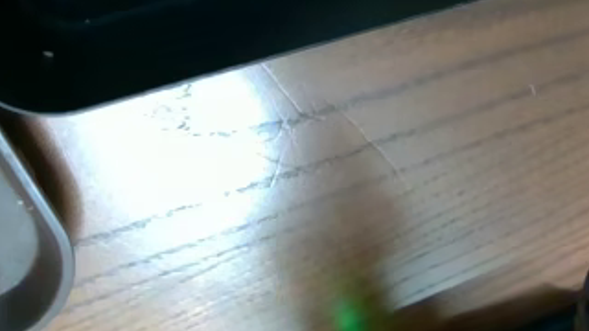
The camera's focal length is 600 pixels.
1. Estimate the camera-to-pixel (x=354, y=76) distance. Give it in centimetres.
21.4
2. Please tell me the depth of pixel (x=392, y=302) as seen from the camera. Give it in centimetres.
28.5
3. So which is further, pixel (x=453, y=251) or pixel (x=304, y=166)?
pixel (x=453, y=251)
